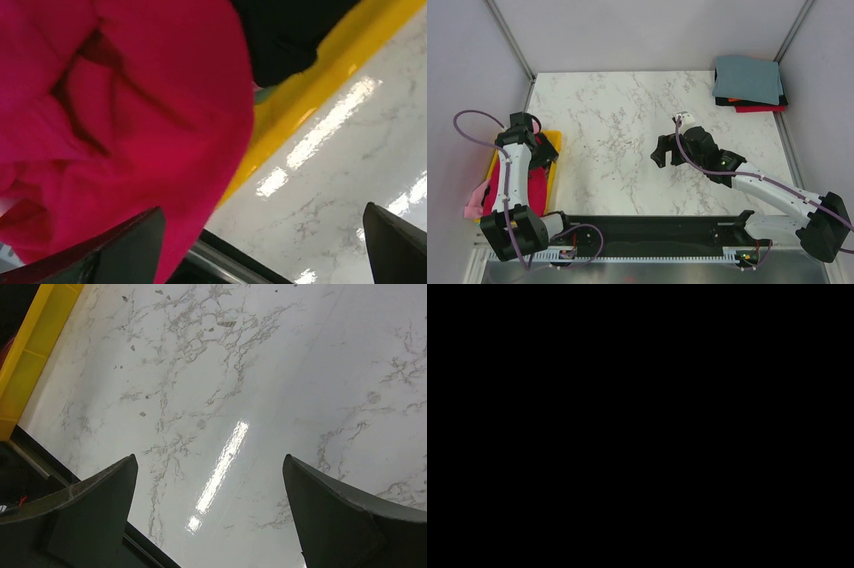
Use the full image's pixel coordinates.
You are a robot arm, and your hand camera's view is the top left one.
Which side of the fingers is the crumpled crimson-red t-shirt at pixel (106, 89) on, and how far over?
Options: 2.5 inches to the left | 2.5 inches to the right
2.5 inches to the left

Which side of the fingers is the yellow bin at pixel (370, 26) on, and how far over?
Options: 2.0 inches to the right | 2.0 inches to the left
2.0 inches to the right

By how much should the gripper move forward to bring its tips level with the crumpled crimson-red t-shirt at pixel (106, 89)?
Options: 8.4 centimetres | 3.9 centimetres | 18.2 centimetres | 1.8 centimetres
3.9 centimetres

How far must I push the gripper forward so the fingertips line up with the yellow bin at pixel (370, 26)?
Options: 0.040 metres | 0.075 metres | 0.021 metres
0.075 metres

